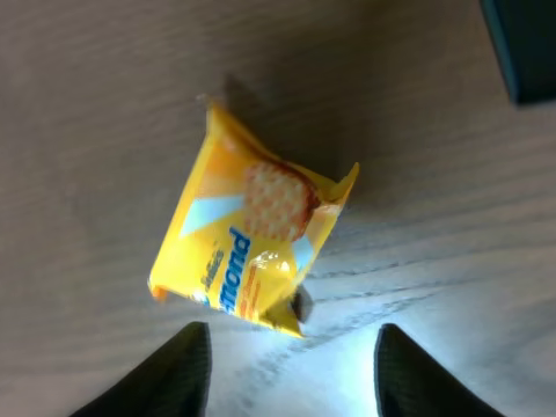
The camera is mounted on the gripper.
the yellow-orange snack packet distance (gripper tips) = 4.2 cm
